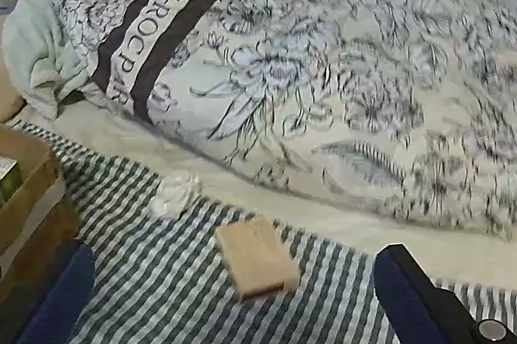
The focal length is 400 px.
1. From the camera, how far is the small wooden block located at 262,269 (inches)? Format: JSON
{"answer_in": 17.6}
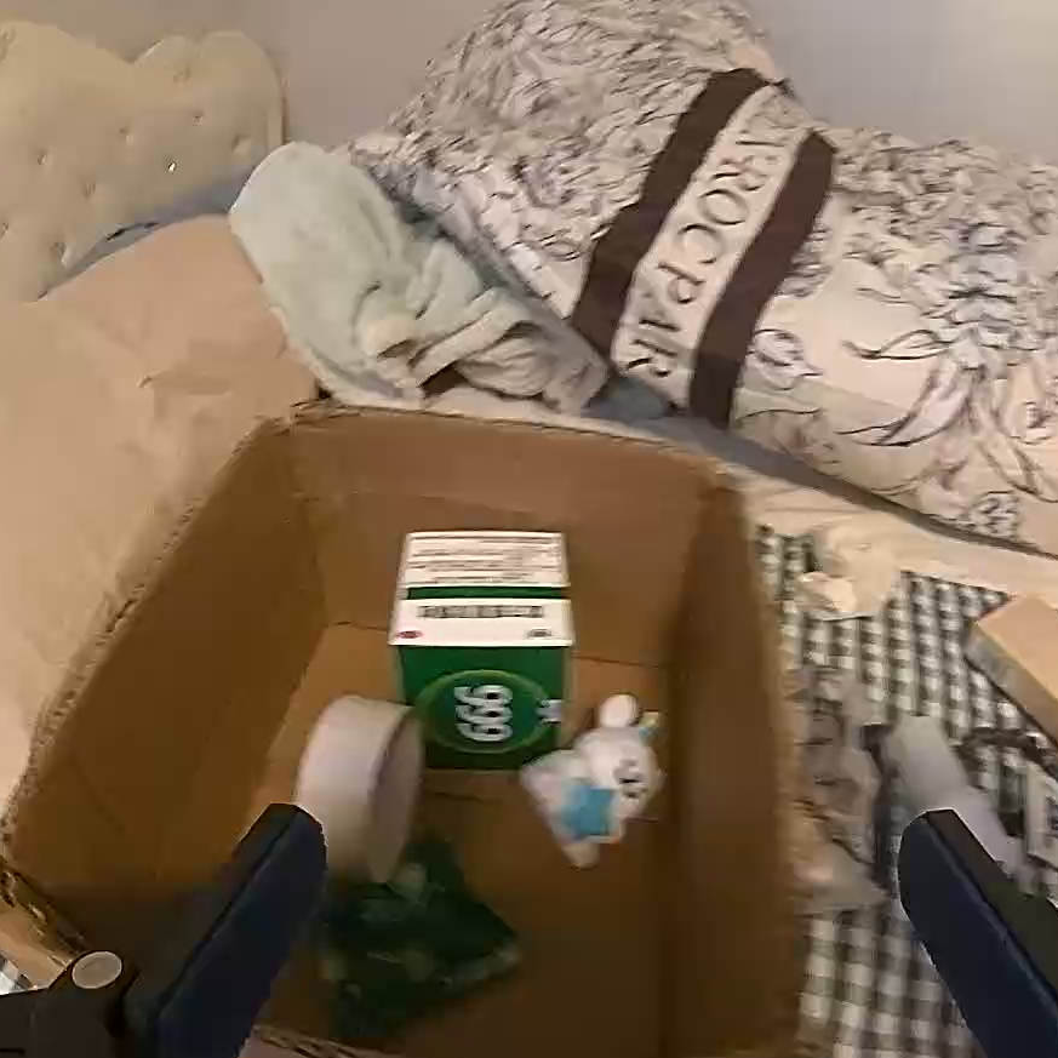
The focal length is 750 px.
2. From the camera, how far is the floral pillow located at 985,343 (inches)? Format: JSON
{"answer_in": 19.2}
